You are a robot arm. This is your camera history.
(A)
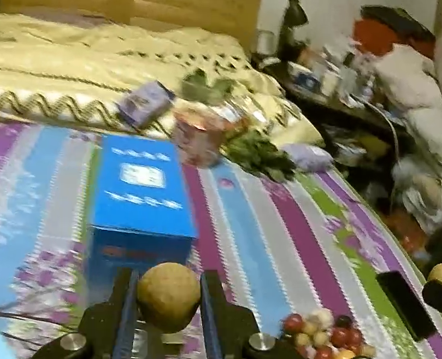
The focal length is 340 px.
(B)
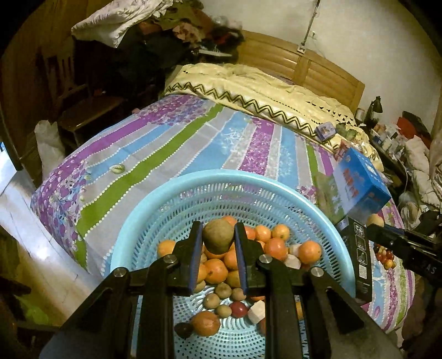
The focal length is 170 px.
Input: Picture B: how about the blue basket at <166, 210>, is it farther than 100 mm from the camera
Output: Yes
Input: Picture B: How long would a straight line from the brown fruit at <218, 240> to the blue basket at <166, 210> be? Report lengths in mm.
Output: 154
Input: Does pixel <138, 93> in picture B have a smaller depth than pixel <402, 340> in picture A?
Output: No
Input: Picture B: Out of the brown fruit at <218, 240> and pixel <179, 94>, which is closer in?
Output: brown fruit at <218, 240>
